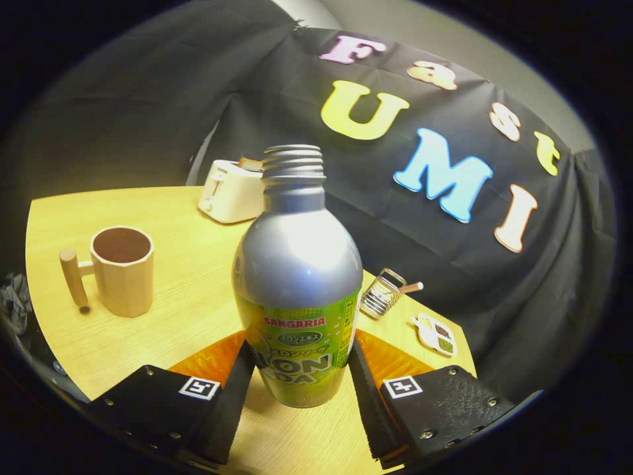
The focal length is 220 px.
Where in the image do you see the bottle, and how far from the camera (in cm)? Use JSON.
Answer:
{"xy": [297, 290], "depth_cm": 7.8}

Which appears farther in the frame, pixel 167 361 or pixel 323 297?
pixel 167 361

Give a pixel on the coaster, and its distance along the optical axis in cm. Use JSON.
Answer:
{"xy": [435, 335], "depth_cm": 41.6}

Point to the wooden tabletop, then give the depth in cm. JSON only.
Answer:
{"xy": [184, 310], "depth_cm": 26.3}

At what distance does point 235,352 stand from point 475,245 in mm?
804

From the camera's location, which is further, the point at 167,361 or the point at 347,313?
the point at 167,361

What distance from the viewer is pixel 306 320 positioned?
81 mm

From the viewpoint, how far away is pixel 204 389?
0.184 feet

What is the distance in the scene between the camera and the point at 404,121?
25.37 inches

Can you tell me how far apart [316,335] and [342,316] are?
0.015 m

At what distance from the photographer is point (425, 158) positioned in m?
0.644

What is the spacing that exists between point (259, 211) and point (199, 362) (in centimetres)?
64.3

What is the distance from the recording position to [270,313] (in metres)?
0.080

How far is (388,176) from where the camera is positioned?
27.54 inches

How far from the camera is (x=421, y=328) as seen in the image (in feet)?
1.400

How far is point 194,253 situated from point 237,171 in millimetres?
282

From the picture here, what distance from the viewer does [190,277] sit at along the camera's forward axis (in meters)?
0.333

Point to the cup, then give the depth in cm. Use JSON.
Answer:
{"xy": [123, 271], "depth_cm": 16.2}

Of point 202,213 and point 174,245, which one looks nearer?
point 174,245

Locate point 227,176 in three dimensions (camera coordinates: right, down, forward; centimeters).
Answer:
(-23.5, -19.1, 52.6)

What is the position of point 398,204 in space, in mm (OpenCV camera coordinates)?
(283, -133, 700)
